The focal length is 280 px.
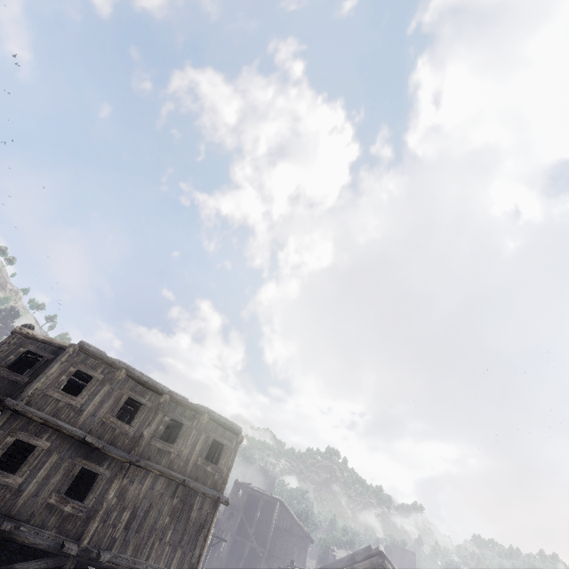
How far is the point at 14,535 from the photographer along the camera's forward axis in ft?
29.4

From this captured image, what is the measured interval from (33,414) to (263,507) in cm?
4171

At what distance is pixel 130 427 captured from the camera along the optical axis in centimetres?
1200

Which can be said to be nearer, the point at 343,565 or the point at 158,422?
the point at 158,422

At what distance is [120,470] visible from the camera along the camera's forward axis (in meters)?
11.2

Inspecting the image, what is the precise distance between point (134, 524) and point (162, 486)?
1.38 meters

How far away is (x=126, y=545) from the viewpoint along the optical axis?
34.4 ft

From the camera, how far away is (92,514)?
10.3 m

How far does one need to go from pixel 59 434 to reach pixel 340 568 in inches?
815

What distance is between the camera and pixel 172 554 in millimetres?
11211

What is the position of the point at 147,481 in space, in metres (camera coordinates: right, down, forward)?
(-5.61, 8.04, 11.61)

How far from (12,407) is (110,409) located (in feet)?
10.3

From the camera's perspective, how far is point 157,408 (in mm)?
12969

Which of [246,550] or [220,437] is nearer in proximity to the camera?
[220,437]

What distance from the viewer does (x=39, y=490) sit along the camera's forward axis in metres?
9.73

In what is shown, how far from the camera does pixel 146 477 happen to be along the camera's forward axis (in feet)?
38.2

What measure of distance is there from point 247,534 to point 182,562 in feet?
119

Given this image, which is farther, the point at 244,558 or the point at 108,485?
the point at 244,558

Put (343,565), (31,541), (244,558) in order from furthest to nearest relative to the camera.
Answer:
(244,558) → (343,565) → (31,541)

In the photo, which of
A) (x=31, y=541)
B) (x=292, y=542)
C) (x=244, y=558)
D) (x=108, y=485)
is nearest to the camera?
(x=31, y=541)

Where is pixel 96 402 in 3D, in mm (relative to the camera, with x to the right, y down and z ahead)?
(-7745, 4852, 11719)

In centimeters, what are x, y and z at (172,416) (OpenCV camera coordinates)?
(-520, 610, 1315)

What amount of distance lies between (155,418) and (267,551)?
36673 mm
